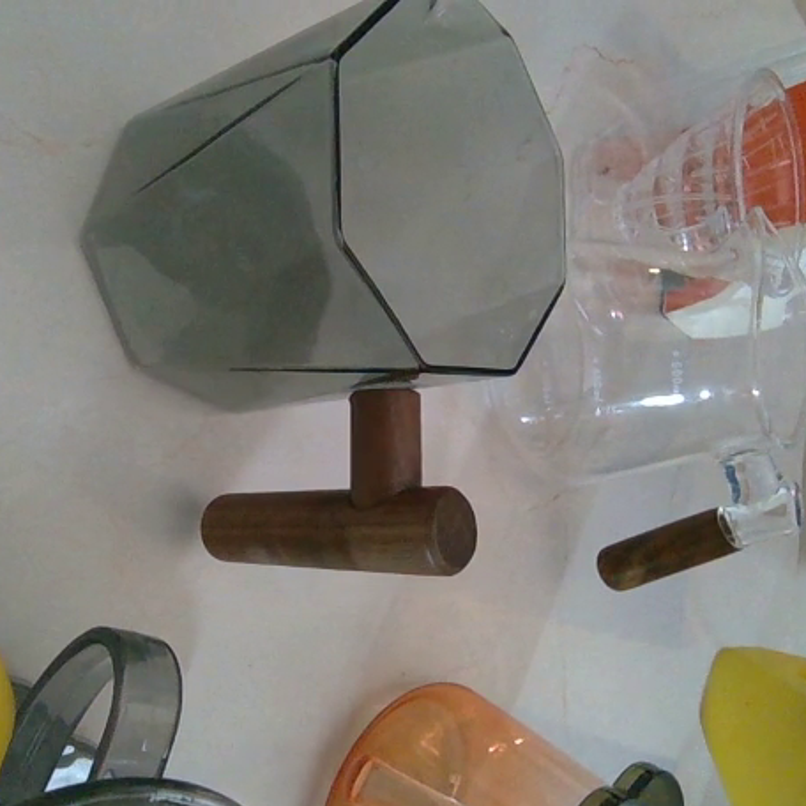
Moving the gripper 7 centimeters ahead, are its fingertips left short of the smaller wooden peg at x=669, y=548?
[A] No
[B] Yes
B
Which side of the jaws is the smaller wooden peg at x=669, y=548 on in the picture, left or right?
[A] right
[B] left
A
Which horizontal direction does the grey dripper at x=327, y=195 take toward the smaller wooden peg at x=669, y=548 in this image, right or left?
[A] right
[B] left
A
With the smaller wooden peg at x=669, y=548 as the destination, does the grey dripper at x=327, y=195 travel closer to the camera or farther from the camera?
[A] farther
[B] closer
A
